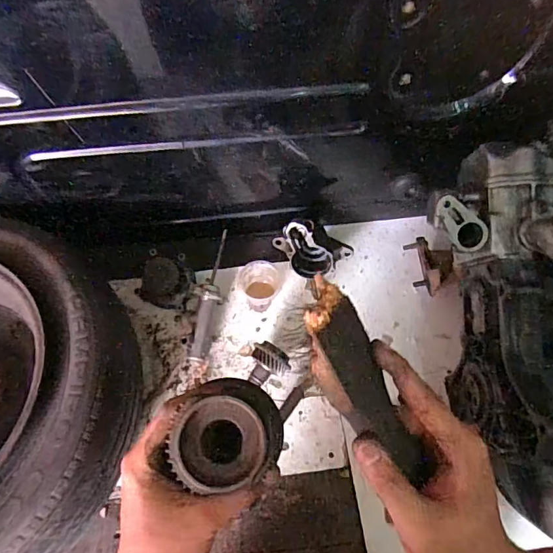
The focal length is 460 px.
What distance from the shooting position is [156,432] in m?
0.319

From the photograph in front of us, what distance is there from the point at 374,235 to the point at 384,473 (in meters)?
0.651

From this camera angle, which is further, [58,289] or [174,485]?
[58,289]

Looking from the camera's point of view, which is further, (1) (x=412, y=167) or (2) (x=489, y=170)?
(1) (x=412, y=167)

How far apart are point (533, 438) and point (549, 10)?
1.646 feet

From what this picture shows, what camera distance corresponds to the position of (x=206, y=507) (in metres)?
0.304

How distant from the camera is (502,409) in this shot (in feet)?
1.799

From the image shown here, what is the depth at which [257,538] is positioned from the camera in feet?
2.129

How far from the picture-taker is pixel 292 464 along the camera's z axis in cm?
68.5

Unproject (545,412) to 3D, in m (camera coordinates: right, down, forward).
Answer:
(0.307, 0.155, 0.526)

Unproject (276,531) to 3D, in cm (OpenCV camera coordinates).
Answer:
(-0.1, 36.2, 65.4)

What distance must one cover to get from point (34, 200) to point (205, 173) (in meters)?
0.270

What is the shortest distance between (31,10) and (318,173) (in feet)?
1.574

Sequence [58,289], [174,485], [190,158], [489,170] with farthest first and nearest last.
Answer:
[190,158] → [58,289] → [489,170] → [174,485]

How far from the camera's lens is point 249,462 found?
1.007 ft

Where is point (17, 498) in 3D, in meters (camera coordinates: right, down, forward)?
(-0.294, 0.252, 0.521)

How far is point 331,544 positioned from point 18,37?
76.0 cm

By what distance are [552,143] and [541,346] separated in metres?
0.269

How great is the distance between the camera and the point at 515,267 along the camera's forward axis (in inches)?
21.78

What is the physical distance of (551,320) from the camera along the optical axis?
55.0cm

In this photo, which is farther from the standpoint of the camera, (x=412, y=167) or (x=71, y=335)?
(x=412, y=167)

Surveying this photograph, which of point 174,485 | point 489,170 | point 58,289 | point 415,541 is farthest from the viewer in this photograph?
point 58,289

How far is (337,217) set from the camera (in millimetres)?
854
